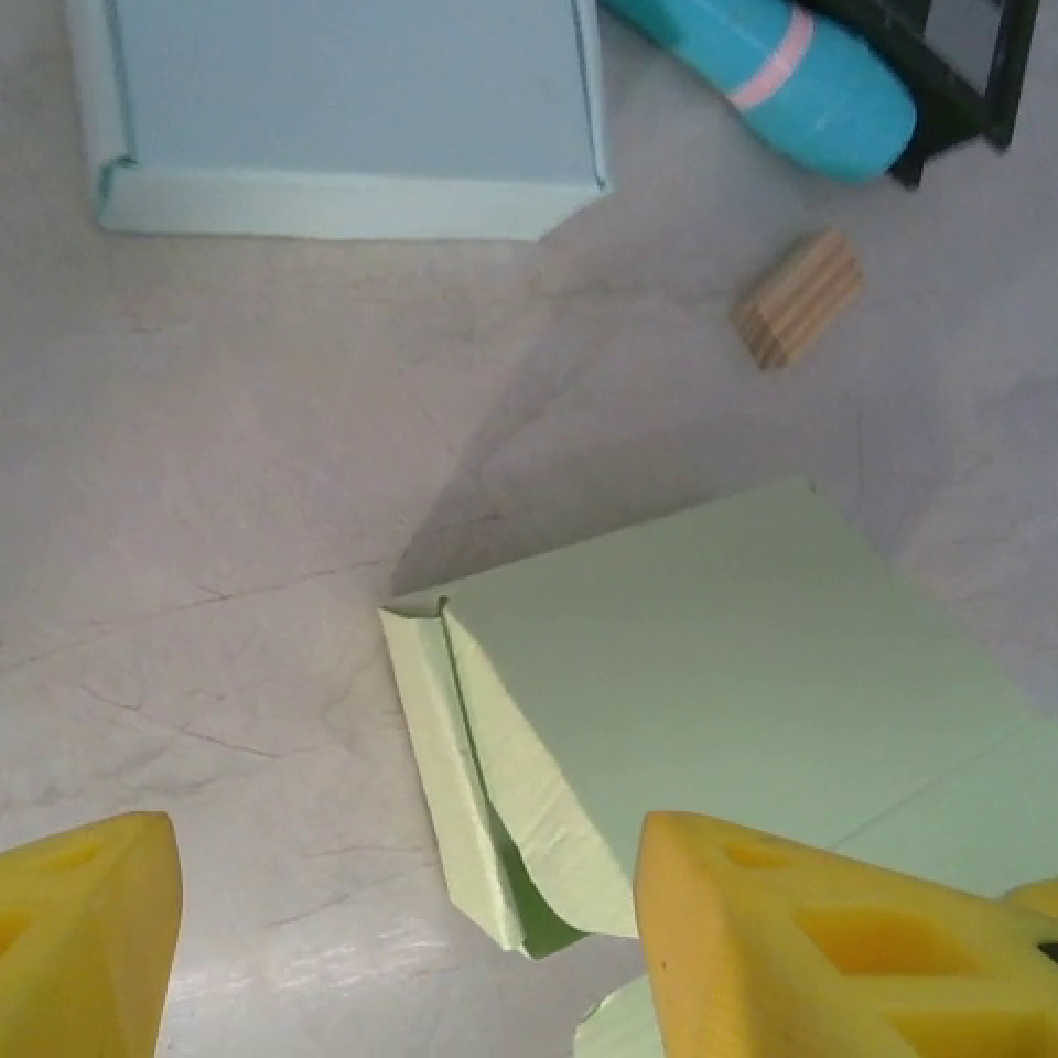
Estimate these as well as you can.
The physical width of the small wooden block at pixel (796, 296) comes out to 3.3 cm.
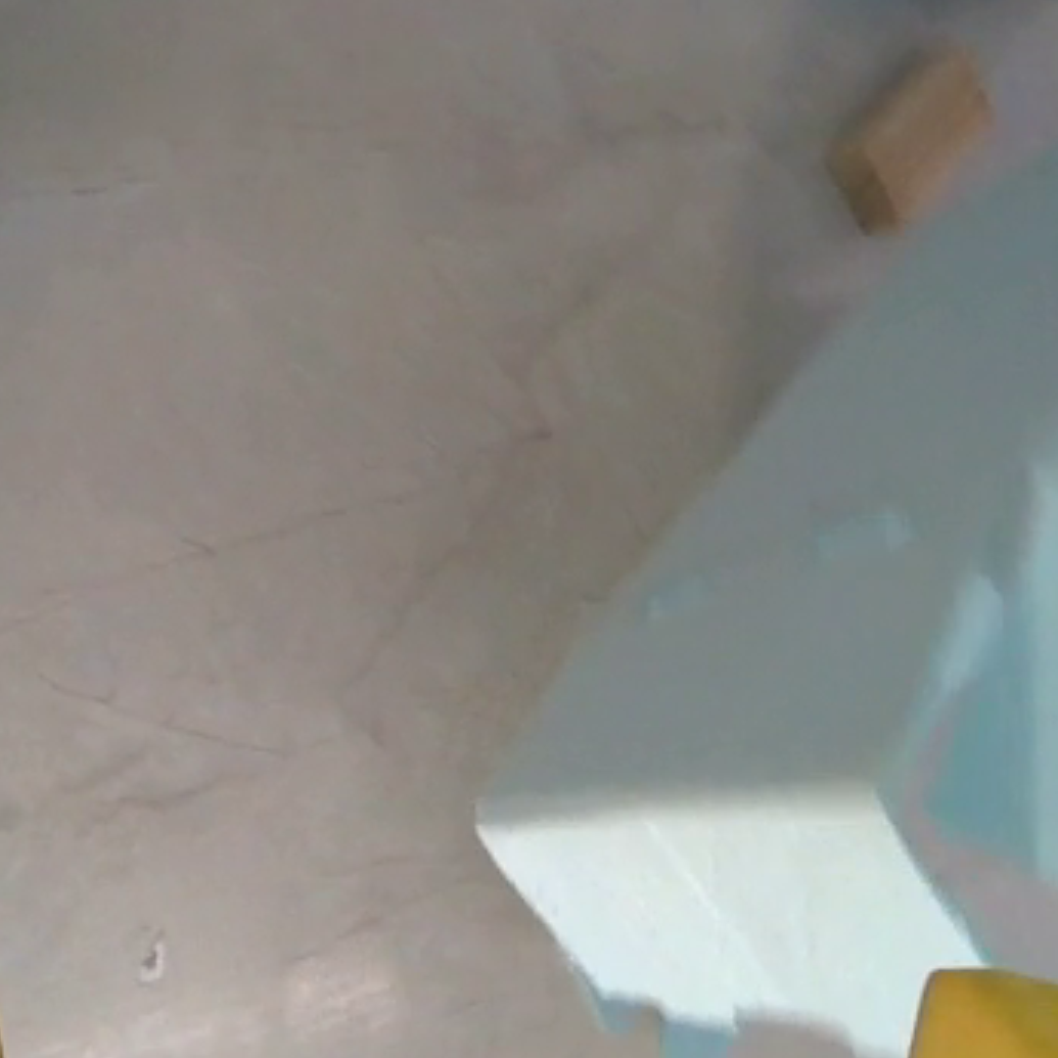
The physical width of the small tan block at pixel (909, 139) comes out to 3.4 cm.
